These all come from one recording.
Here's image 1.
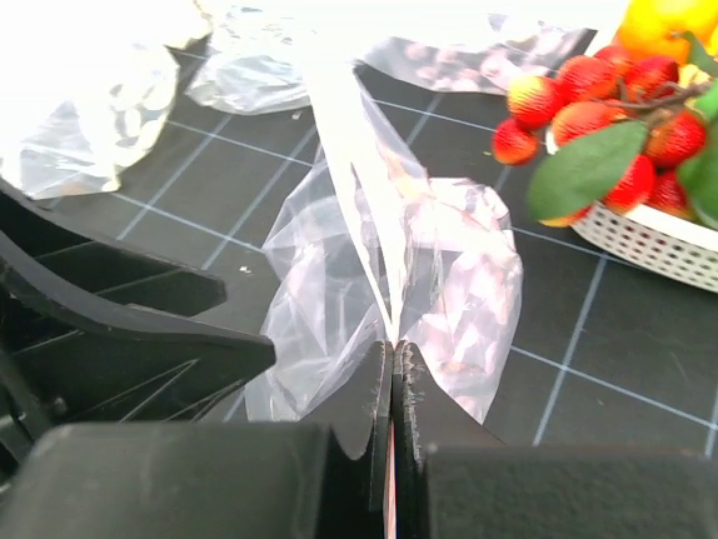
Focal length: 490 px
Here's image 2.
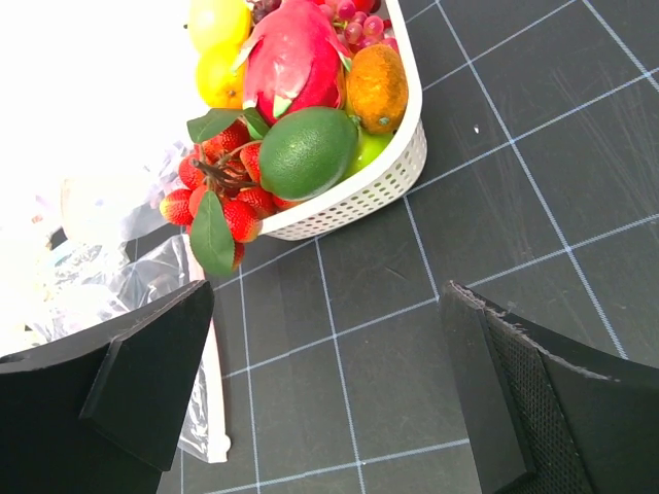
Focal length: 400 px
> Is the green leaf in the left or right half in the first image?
Right.
